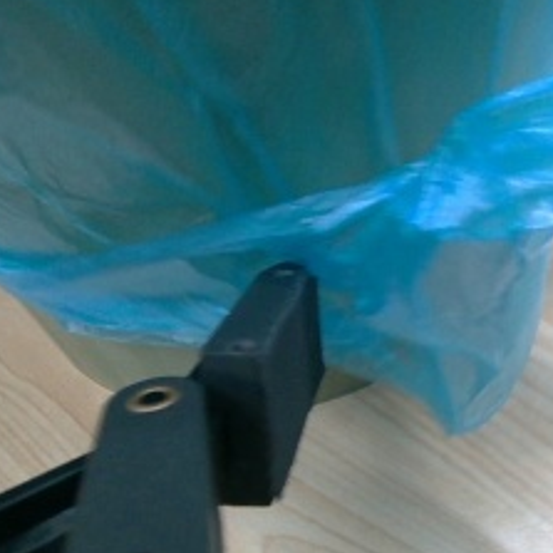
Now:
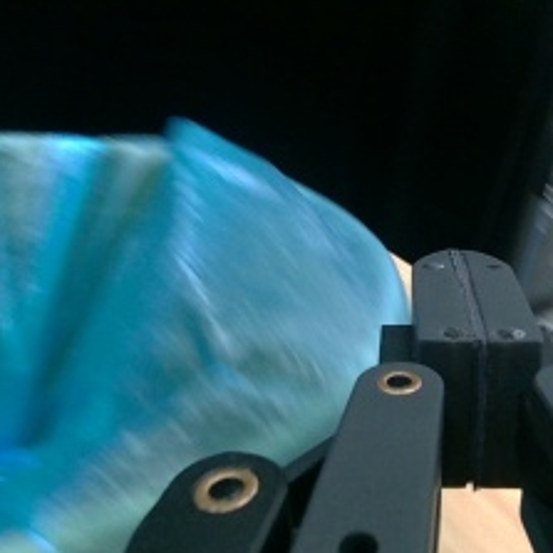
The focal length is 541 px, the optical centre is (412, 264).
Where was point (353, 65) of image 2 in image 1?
out of view
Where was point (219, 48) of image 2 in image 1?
out of view
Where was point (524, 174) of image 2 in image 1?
out of view
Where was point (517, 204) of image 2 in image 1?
out of view
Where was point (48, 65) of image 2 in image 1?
out of view
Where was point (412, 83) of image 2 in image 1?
out of view
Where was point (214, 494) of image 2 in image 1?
on the gripper
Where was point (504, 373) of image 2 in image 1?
on the gripper
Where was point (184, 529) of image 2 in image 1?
on the gripper
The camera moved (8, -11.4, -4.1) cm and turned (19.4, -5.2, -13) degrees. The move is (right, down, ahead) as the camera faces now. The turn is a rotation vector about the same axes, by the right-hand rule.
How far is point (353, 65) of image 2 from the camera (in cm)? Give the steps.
Match in image 1: out of view, so can't triangulate
Depth ~ 142.4 cm
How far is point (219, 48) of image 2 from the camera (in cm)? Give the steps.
Match in image 1: out of view, so can't triangulate
Depth ~ 119.4 cm
